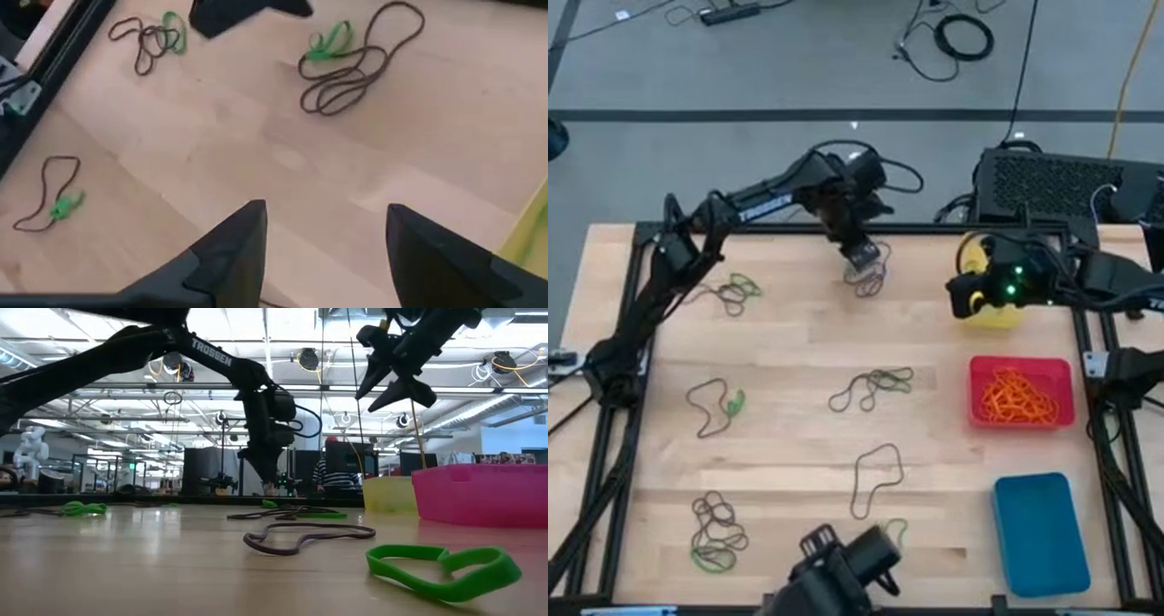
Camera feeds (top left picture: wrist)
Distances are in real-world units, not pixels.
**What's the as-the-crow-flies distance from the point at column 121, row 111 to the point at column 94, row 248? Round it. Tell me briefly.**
approx 17 cm

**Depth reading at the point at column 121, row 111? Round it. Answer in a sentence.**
The depth is 50 cm.

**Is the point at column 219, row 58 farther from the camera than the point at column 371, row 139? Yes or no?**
yes

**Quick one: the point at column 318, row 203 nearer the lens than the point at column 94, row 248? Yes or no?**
yes

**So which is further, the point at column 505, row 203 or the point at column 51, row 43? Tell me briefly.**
The point at column 51, row 43, by depth.

